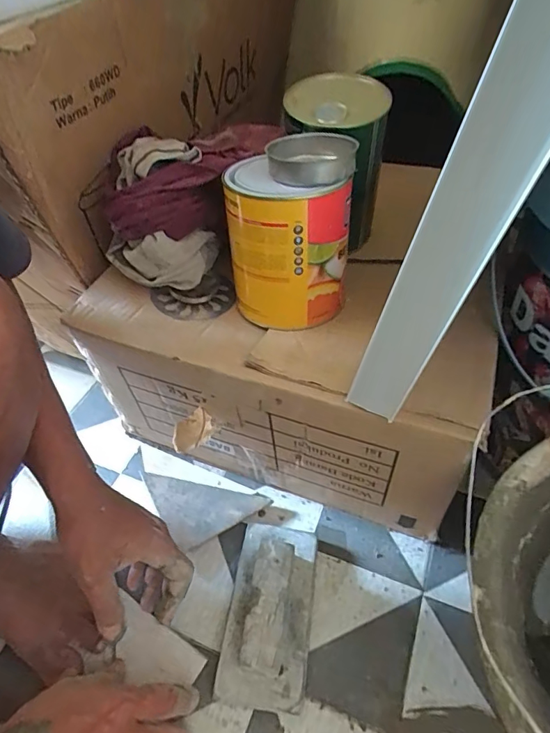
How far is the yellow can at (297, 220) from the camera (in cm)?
41.6
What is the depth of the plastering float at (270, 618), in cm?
44.3
